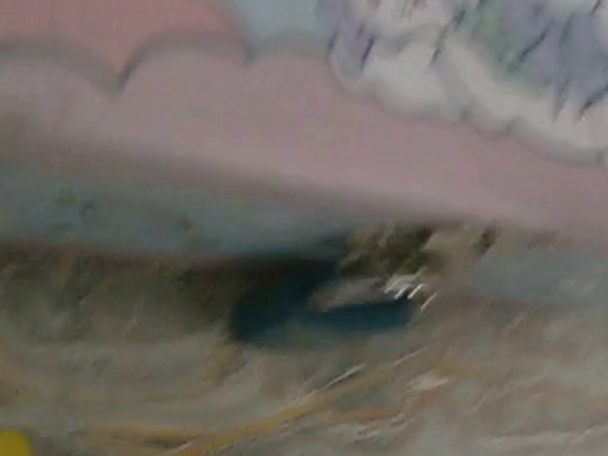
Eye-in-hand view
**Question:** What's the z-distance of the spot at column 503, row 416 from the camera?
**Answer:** 6.8 inches

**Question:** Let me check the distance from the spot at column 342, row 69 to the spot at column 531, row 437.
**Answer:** 5.0 inches

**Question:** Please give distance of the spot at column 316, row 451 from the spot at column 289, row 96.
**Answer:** 3.7 inches

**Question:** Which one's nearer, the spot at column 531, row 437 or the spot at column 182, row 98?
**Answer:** The spot at column 182, row 98

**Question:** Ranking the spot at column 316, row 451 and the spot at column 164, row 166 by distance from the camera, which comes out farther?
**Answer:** The spot at column 316, row 451

